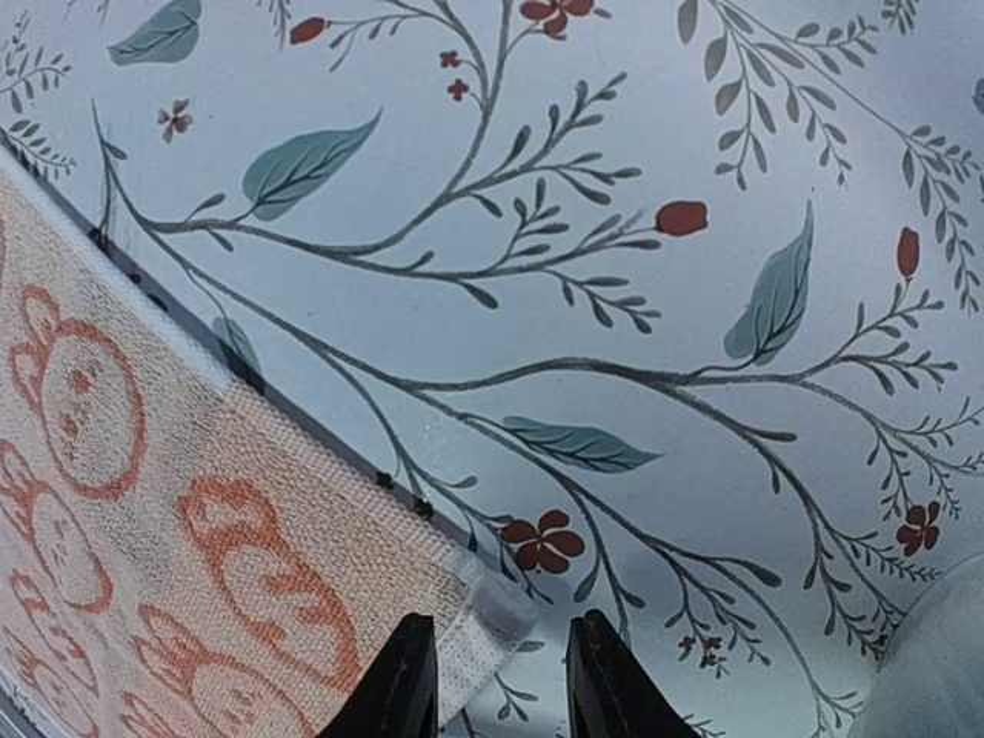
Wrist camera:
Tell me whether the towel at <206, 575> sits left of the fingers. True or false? true
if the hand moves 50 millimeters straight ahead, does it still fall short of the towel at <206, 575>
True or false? false
